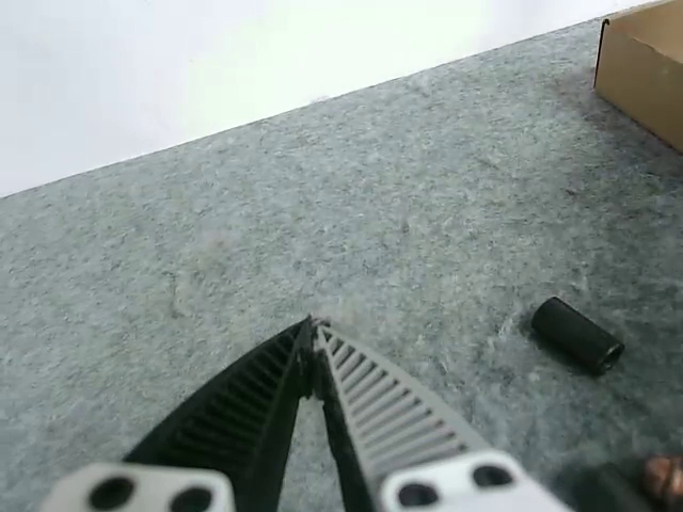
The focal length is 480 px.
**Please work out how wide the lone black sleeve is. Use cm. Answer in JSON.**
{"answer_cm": 1.9}

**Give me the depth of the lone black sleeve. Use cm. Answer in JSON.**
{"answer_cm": 20.0}

